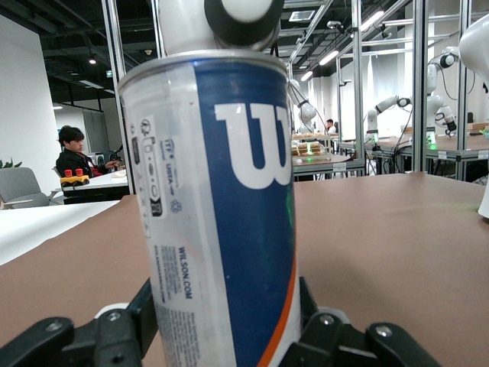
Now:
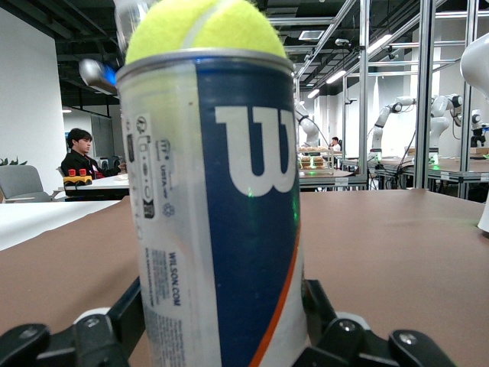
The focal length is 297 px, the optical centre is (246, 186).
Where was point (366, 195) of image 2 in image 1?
[364, 182]
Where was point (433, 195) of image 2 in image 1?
[432, 178]
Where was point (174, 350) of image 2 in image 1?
moved
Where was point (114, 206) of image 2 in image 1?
[115, 207]
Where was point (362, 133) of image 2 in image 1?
[358, 115]
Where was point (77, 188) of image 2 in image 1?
[75, 188]
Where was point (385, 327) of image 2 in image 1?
hidden
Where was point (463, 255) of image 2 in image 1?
[464, 244]
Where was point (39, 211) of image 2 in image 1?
[39, 216]
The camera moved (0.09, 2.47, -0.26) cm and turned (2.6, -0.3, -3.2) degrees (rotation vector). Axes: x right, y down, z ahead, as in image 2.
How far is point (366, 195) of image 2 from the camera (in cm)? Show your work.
In image 1: (364, 182)
Lens distortion: small
Without the rotation = (364, 182) rotated by (-2.6, 0.3, 3.2) degrees = (366, 202)
Shift in y = 202 - 195 = 7 px, too small to triangulate
Depth by eye ≈ 108.8 cm
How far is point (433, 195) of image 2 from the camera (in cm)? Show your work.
In image 1: (432, 178)
Lens distortion: small
Without the rotation = (432, 178) rotated by (-2.6, 0.3, 3.2) degrees = (434, 202)
Shift in y = 202 - 195 = 7 px, too small to triangulate
Depth by eye ≈ 103.2 cm
